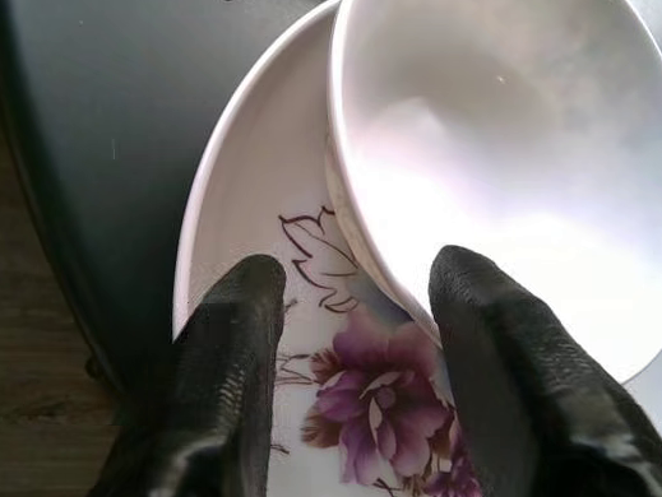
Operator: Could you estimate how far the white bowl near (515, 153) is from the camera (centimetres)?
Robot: 18.1 centimetres
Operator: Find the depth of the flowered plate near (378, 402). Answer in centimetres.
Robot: 15.9 centimetres
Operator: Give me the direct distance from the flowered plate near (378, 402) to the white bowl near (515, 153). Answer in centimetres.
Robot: 9.7 centimetres
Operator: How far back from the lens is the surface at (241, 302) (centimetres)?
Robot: 8.2 centimetres
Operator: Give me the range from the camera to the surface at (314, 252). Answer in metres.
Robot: 0.155 metres
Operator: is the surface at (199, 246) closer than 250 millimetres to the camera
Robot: yep
